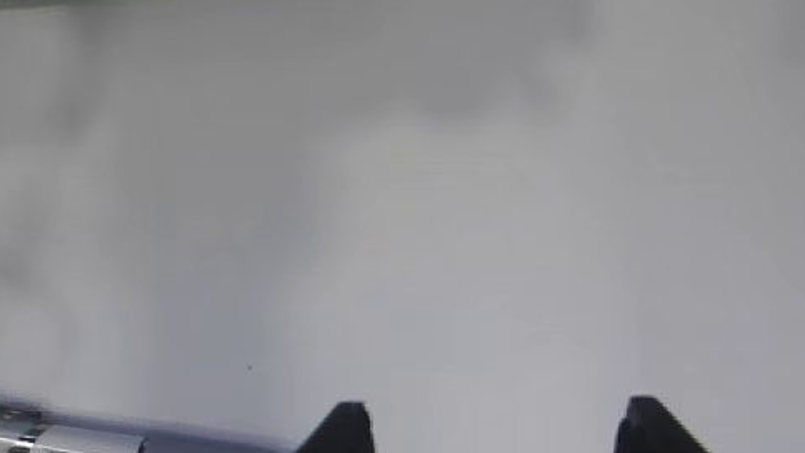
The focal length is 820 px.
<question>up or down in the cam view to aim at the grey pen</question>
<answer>Down, in the image.</answer>
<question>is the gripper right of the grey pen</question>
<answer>yes</answer>
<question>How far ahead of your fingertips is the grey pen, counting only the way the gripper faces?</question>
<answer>It's 4.9in.</answer>
